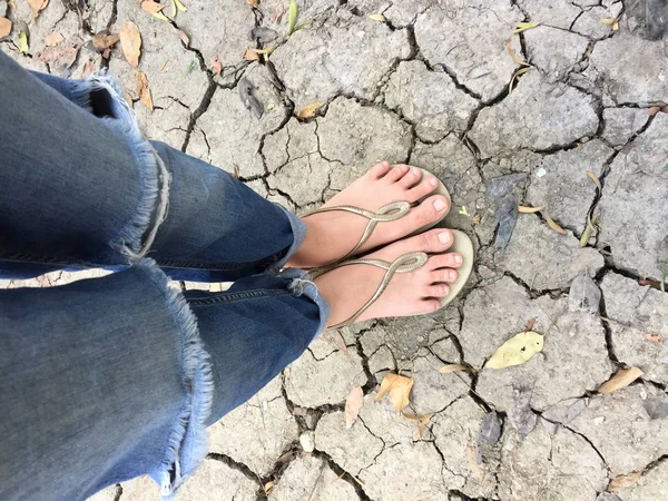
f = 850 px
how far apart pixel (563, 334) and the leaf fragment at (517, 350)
57 mm
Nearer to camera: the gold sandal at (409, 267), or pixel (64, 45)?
The gold sandal at (409, 267)
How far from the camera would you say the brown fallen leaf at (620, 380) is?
960 mm
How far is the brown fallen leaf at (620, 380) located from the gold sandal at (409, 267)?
278 mm
